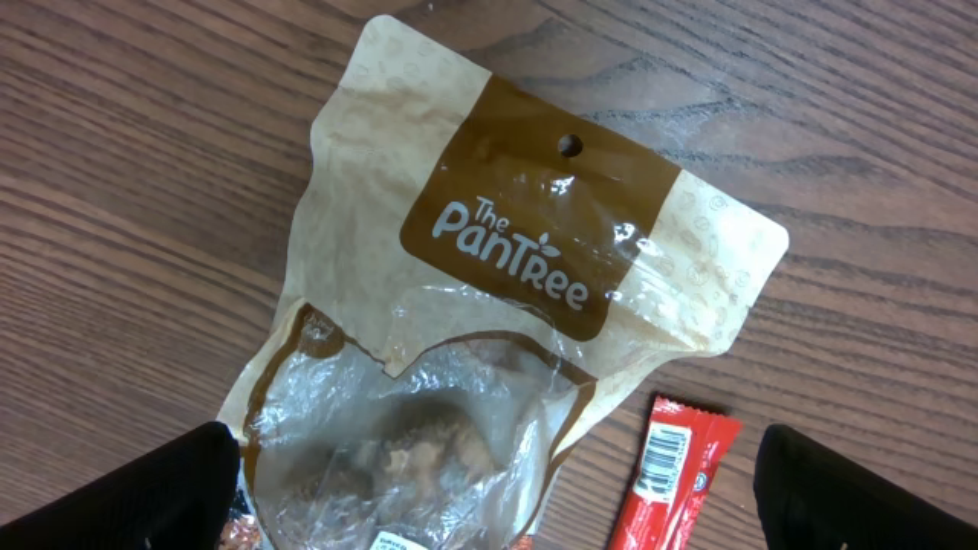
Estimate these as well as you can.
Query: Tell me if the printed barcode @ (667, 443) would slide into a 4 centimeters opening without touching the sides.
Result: yes
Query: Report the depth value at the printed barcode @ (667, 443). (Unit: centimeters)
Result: 18.9 centimeters
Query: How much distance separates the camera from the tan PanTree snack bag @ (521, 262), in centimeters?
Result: 15.4 centimeters
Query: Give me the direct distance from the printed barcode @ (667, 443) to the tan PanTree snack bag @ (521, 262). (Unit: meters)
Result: 0.096 meters
